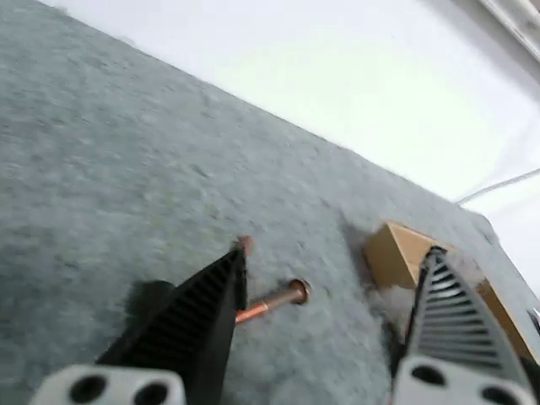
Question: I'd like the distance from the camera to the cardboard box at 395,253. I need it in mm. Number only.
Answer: 362

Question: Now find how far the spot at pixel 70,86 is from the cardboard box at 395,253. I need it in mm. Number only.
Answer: 319

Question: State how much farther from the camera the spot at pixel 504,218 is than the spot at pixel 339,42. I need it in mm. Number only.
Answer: 341

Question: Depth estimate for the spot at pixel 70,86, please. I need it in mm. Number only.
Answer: 311

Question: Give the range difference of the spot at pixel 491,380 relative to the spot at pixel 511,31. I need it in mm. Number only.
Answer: -425

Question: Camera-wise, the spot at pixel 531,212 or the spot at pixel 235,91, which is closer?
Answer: spot at pixel 235,91

